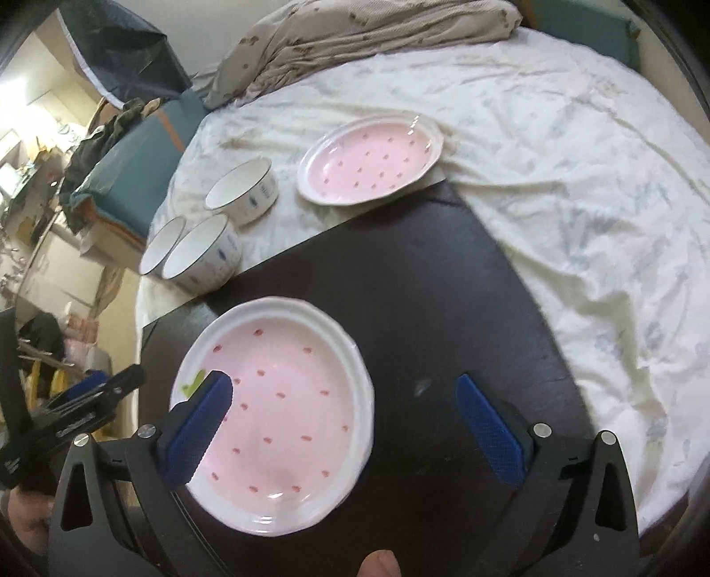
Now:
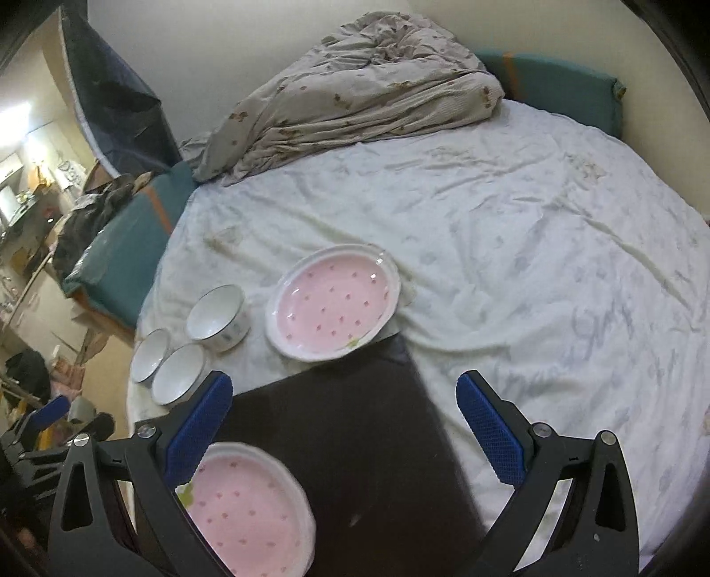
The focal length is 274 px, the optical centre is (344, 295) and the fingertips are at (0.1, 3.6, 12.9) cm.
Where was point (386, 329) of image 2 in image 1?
[431, 175]
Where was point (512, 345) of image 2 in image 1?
[568, 183]
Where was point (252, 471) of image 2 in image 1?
[283, 336]
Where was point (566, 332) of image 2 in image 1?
[614, 186]
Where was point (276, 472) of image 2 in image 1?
[318, 325]
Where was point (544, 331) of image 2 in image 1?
[594, 180]
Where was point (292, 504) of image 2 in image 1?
[341, 367]
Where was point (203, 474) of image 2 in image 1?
[218, 354]
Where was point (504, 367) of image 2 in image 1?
[565, 201]
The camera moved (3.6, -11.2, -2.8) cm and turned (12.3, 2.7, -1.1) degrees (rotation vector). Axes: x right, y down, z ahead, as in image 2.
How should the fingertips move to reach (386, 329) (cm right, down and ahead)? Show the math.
Same point in image 1: (431, 175)
Lens distortion: too large to triangulate
Estimated depth: about 33.6 cm
Right of the camera = (x - centre x) * depth / focal length = (386 - 344) * 33.6 / 274 = 5.2 cm
Down from the camera = (y - centre y) * depth / focal length = (329 - 295) * 33.6 / 274 = 4.2 cm
Offset = (right, down, depth) - fingertips = (5.2, 4.2, 33.6) - (0.1, 3.6, 12.9) = (5.1, 0.6, 20.7) cm
If I closed now, would that point be between the fingertips? no
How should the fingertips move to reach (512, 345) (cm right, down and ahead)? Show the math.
Same point in image 1: (568, 183)
Lens distortion: too large to triangulate
Estimated depth: about 23.6 cm
Right of the camera: about 17.0 cm
Down from the camera: about 5.0 cm
Offset = (right, down, depth) - fingertips = (17.0, 5.0, 23.6) - (0.1, 3.6, 12.9) = (16.9, 1.4, 10.7) cm
If I closed now, would that point be between the fingertips? no
